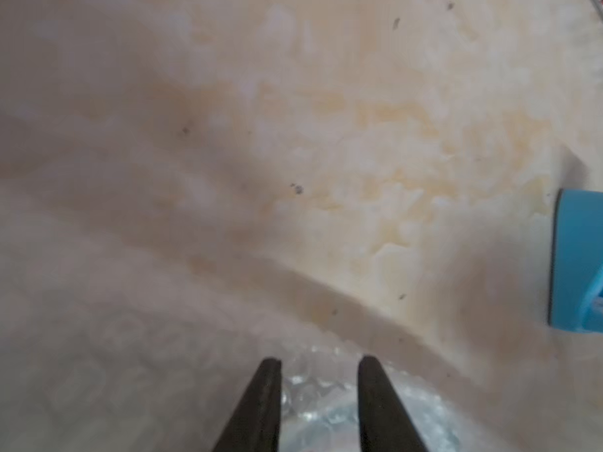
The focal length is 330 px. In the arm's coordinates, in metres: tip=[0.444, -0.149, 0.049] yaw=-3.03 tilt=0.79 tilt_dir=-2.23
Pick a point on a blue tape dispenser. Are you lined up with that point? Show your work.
Blue tape dispenser: at (593, 261)
Going straight down, the gripper lands at: (261, 338)
Error right in the image ~ 0.236 m
Error up in the image ~ 0.010 m
Image right, in the arm's axes = (cos(yaw), sin(yaw)) = (cos(-3.03), sin(-3.03)) = (-0.994, -0.111)
Image up, in the arm's axes = (-sin(yaw), cos(yaw)) = (0.111, -0.994)
Move = error right * image right + error up * image up = 0.236 * (-0.994, -0.111) + 0.010 * (0.111, -0.994) = (-0.233, -0.036) m
Goal = tip + move = (0.444, -0.149) + (-0.233, -0.036) = (0.211, -0.185) m
Length of the move = sqrt((-0.233)**2 + (-0.036)**2) = 0.236 m
Lined up (within 0.02 m)? 0.236 >= 0.02, so no
